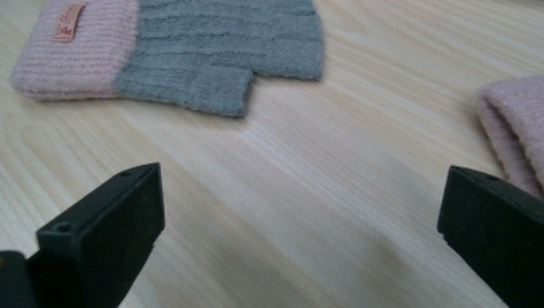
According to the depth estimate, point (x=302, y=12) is 17.4 cm from the camera.
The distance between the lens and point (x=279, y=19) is 17.0 cm.
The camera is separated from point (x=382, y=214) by 12.1 cm.
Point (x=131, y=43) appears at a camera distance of 15.2 cm.
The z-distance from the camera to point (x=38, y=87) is 14.1 cm.
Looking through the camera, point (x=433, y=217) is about 12.0 cm away.
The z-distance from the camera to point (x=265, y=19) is 16.9 cm.
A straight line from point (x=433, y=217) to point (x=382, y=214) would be 2.1 cm long.
